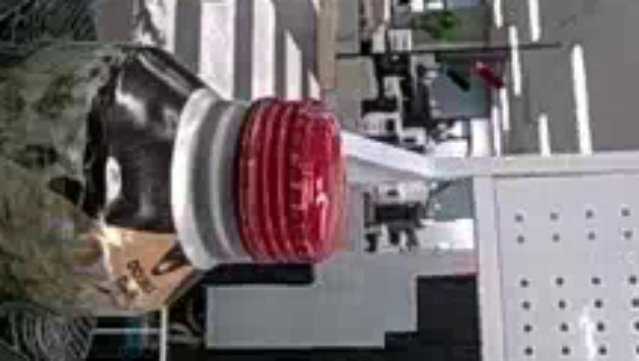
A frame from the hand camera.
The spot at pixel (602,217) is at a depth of 18.1 in.
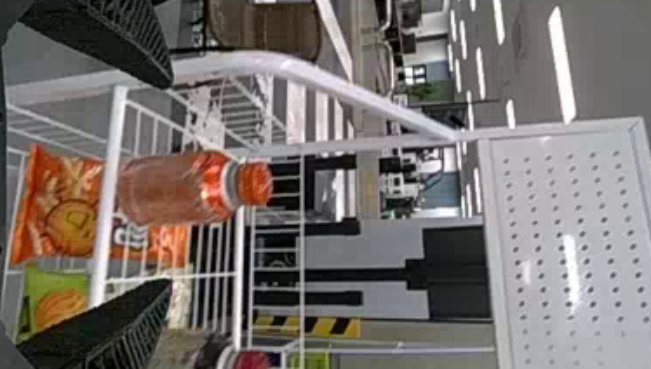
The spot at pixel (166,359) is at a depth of 11.2 in.
